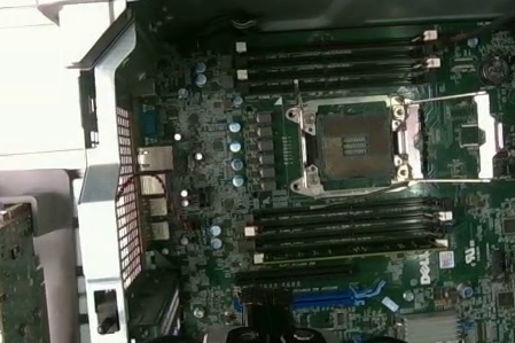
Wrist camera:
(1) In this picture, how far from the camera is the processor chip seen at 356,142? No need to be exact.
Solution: 35cm.
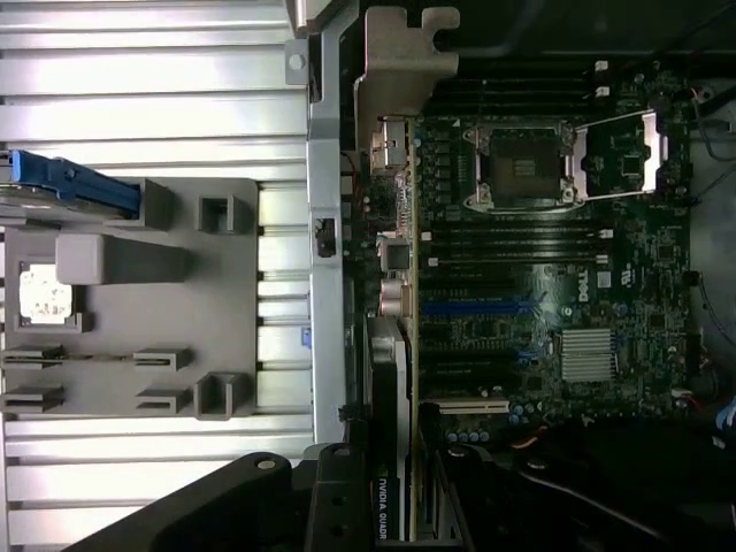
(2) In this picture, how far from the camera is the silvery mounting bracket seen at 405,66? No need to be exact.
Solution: 12cm.
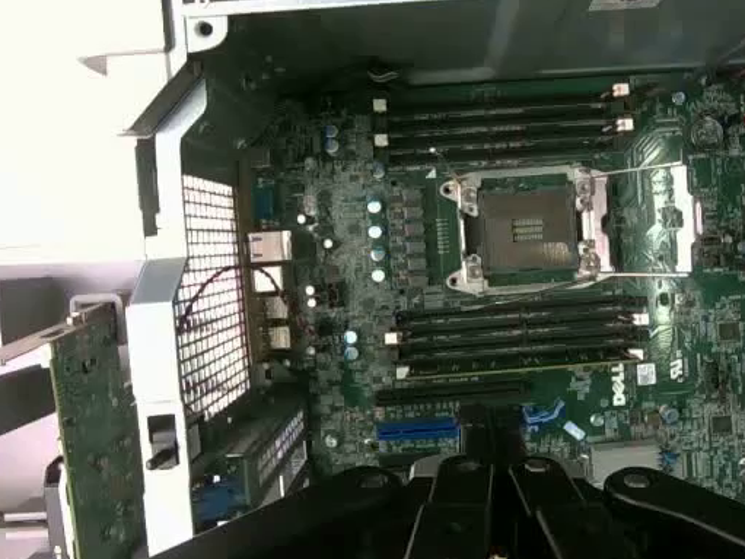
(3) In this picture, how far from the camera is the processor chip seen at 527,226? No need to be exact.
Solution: 35cm.
